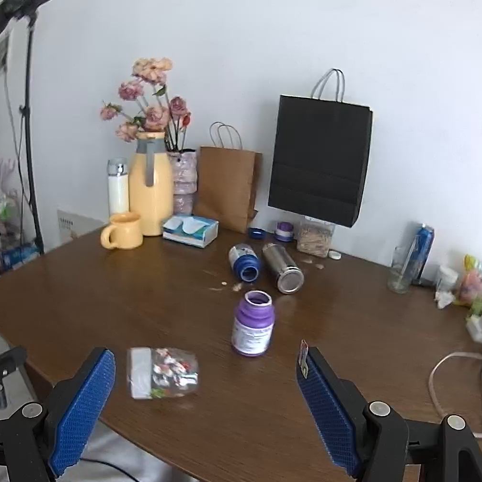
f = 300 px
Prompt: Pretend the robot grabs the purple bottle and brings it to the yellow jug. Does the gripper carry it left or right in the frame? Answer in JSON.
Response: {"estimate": "left"}

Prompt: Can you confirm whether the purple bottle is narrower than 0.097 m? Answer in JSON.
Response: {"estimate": true}

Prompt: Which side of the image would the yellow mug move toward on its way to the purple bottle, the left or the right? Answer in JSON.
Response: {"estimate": "right"}

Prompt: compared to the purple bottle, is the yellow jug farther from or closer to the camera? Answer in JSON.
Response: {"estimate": "farther"}

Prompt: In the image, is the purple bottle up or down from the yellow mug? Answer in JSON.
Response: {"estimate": "down"}

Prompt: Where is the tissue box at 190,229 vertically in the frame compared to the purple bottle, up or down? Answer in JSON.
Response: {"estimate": "up"}

